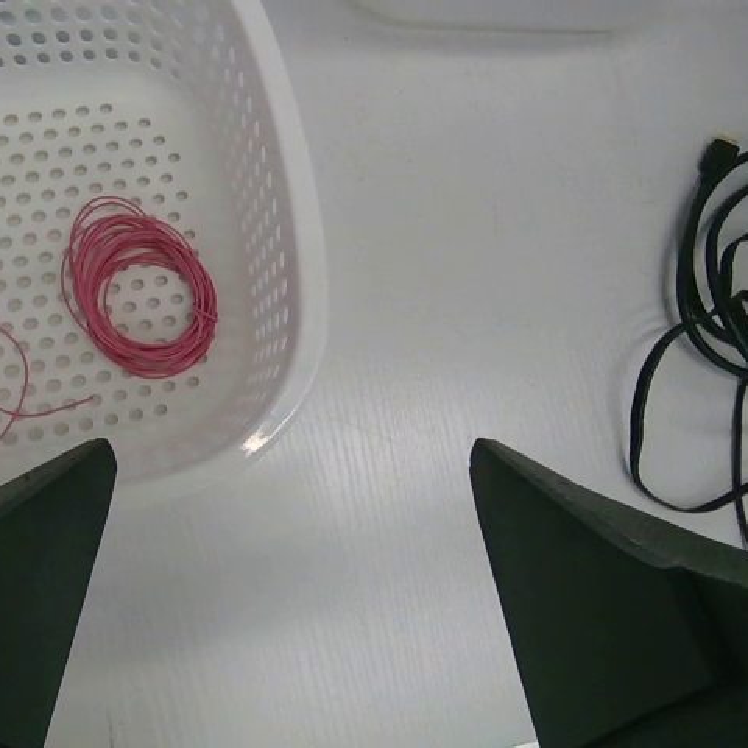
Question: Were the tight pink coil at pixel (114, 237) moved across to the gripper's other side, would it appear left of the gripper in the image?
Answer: no

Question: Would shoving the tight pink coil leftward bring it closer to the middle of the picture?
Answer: no

